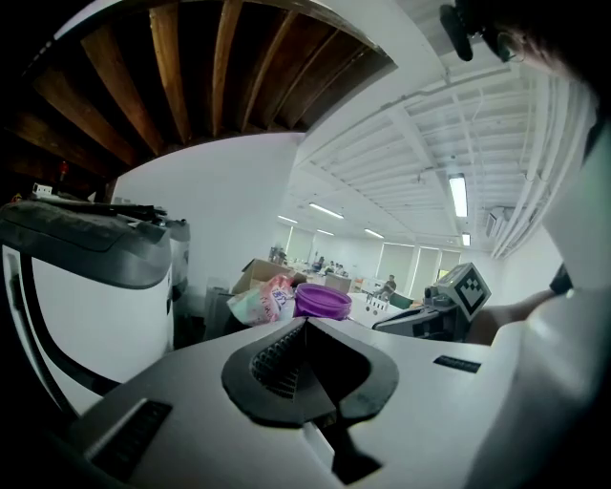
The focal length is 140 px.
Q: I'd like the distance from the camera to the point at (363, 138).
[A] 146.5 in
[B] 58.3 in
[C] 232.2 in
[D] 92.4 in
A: [B]
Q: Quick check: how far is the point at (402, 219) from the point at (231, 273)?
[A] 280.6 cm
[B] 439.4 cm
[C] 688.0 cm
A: [B]
